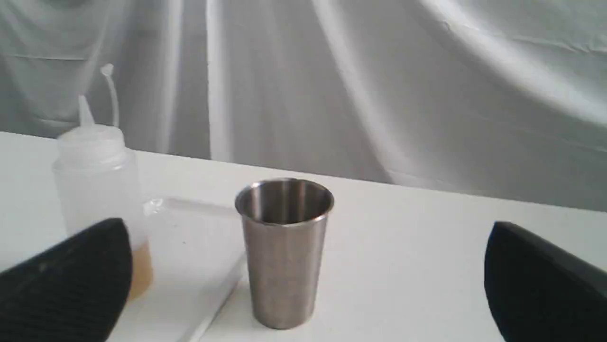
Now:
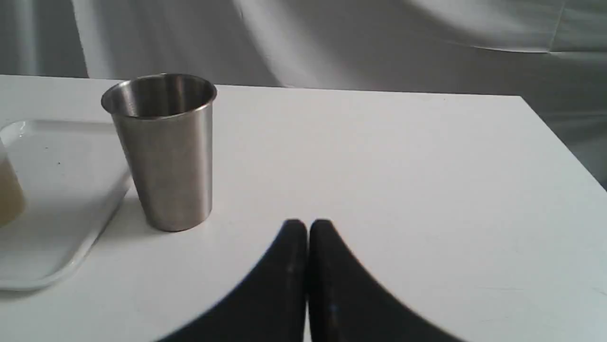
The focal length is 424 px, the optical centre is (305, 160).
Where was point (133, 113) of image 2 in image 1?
[258, 215]
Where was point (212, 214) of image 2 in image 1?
[313, 315]
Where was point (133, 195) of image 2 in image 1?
[246, 284]
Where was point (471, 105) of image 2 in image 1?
[596, 225]
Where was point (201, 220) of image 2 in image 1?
[303, 321]
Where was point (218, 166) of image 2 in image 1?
[322, 264]
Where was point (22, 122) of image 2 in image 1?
[160, 200]
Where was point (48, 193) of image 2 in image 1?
[173, 271]
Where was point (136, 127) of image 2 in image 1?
[259, 228]
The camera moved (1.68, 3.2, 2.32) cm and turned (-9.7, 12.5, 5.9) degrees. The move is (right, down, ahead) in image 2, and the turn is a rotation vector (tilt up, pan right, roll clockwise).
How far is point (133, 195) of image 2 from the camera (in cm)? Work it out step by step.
In image 1: (246, 284)
Lens distortion: small
Corrected for the turn = (246, 284) rotated by (9.7, -12.5, -5.9) degrees = (161, 224)
Disparity in y = 224 − 195 = 29 px
Pixels from centre = 224 − 160 = 64 px
Depth = (focal length × move down − pixels from centre × move ahead) / disparity = (424 × 3.2 − 64 × 2.32) / 29 = (1356.8 − 148.48) / 29 = 1208.32 / 29 = 41.7 cm
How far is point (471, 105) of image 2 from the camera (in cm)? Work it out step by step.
In image 1: (596, 225)
Lens distortion: small
Corrected for the turn = (596, 225) rotated by (9.7, -12.5, -5.9) degrees = (476, 127)
Disparity in y = 127 − 105 = 22 px
Pixels from centre = 127 − 160 = -33 px
Depth = (focal length × move down − pixels from centre × move ahead) / disparity = (424 × 3.2 − (-33) × 2.32) / 22 = (1356.8 − (-76.56)) / 22 = 1433.36 / 22 = 65.2 cm
